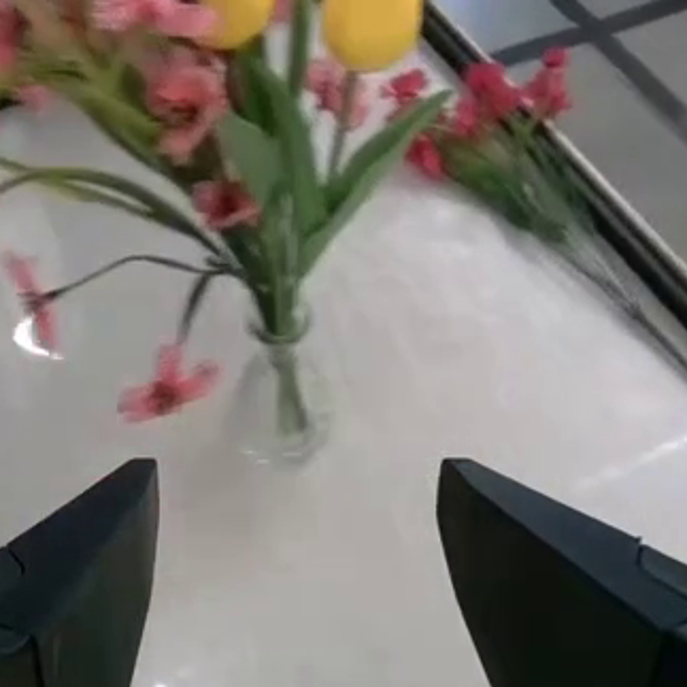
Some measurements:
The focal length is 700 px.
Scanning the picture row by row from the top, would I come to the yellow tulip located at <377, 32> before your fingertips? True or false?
true

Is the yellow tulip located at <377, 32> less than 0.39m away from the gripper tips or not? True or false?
true

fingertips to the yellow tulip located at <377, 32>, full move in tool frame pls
right 0.031m, up 0.082m, forward 0.156m

